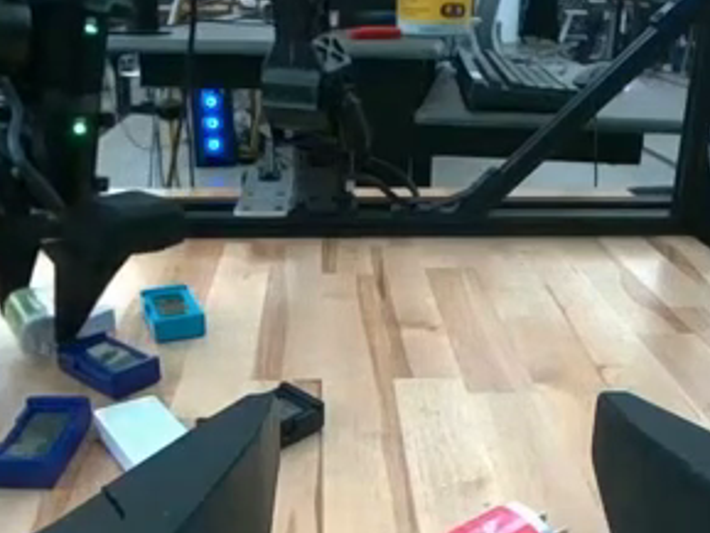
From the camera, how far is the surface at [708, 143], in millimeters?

That's 753 mm.

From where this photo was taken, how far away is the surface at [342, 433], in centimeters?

It's 44.0 cm away.

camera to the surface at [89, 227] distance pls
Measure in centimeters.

The surface at [89, 227] sits about 46.9 cm away.

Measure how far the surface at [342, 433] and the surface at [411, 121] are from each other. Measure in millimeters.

I get 670 mm.

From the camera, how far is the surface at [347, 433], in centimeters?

Looks like 44.0 cm.

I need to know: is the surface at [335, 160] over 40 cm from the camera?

Yep.

